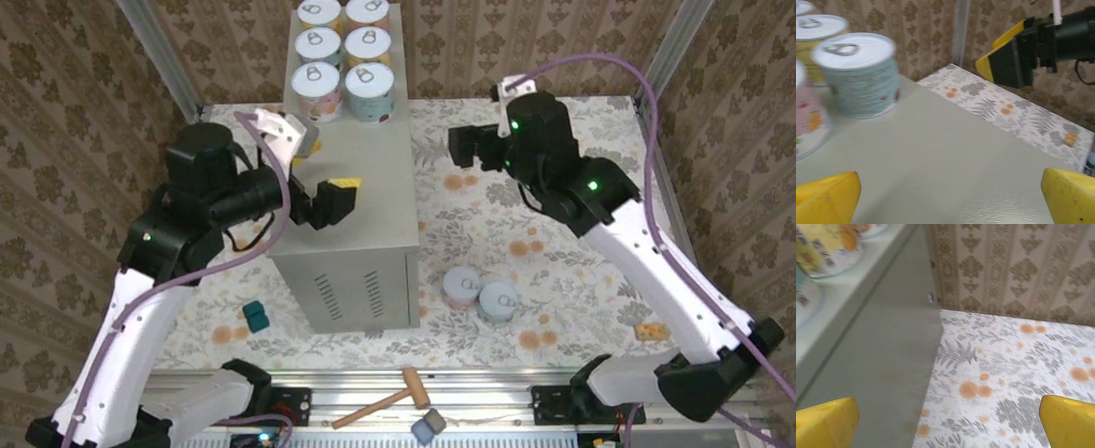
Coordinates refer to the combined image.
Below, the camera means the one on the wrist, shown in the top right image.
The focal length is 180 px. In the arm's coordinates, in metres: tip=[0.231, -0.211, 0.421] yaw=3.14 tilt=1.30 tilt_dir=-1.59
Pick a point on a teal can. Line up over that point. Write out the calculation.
Teal can: pixel (861, 77)
Where the gripper would land: (946, 217)
Error right in the image ≈ -0.078 m
Error up in the image ≈ 0.095 m
Image right, in the arm's axes = (cos(yaw), sin(yaw)) = (cos(3.14), sin(3.14)) = (-1.000, 0.002)
Image up, in the arm's axes = (-sin(yaw), cos(yaw)) = (-0.002, -1.000)
Move = error right * image right + error up * image up = -0.078 * (-1.000, 0.002) + 0.095 * (-0.002, -1.000) = (0.078, -0.095) m
Target = tip + move = (0.231, -0.211) + (0.078, -0.095) = (0.309, -0.306) m
Distance to move = sqrt(0.078^2 + (-0.095)^2) = 0.123 m
Lined up already (within 0.02 m)? 0.123 >= 0.02, so no
